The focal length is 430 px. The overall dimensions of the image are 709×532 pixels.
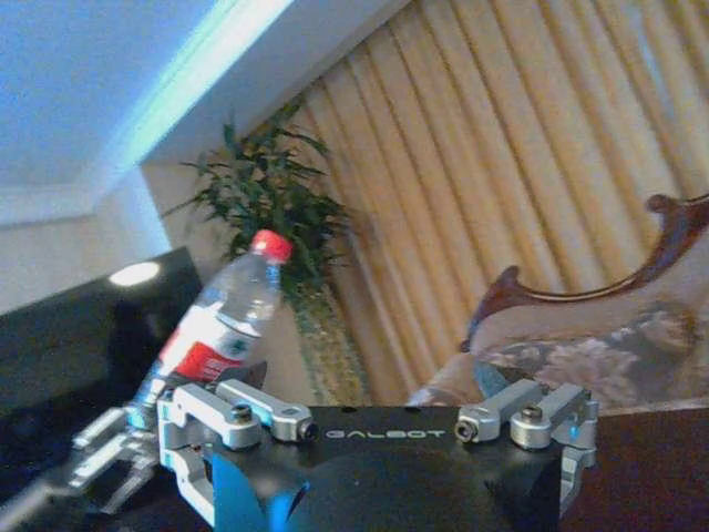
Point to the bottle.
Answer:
(209, 328)

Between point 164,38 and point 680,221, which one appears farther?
point 164,38

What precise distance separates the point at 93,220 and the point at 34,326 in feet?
3.87

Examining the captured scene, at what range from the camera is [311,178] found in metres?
2.91

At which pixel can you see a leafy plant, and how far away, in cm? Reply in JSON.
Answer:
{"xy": [267, 198], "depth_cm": 222.2}

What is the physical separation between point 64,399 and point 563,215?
8.793 ft

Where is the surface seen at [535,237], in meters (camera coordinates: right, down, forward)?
(0.947, -0.161, 2.206)

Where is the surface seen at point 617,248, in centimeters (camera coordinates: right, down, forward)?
(125.8, -9.7, 202.4)

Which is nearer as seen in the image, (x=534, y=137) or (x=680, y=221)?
(x=680, y=221)

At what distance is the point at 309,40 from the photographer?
2.18 m

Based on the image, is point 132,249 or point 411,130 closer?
point 411,130

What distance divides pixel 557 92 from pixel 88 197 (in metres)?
3.09

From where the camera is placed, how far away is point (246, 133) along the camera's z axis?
9.795 ft

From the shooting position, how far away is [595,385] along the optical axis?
4.588 ft

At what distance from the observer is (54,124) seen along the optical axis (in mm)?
2375

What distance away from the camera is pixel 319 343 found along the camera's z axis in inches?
89.21

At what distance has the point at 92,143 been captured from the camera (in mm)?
2744

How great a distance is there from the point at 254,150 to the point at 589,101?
5.412 feet

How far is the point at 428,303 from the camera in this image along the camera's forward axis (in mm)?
2656
